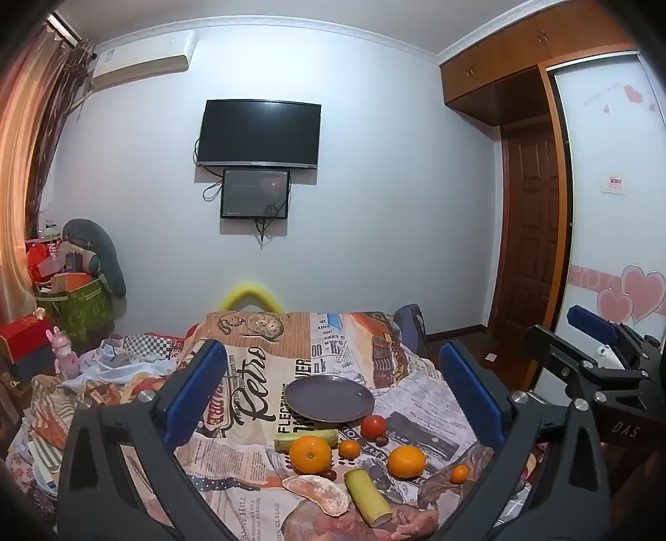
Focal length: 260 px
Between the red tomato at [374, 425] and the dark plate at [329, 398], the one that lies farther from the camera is the dark plate.
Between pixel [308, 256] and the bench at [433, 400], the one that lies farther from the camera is pixel [308, 256].
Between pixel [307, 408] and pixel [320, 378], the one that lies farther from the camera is pixel [320, 378].
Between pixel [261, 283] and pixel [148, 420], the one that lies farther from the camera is pixel [261, 283].
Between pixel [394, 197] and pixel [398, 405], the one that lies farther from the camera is pixel [394, 197].
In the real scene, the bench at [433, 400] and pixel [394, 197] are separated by 144 cm, point to point.
